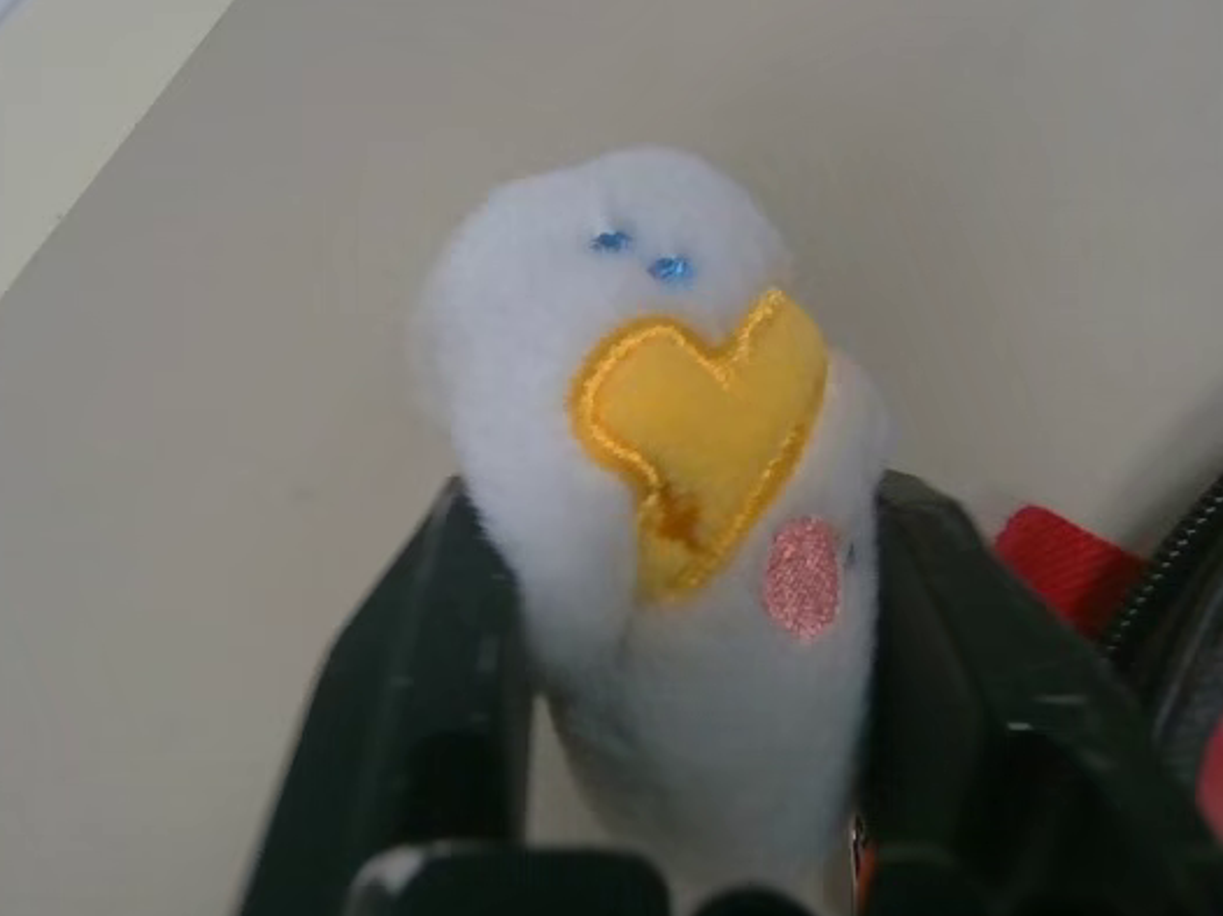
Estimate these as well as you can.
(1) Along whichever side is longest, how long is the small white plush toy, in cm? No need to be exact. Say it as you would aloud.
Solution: seven centimetres
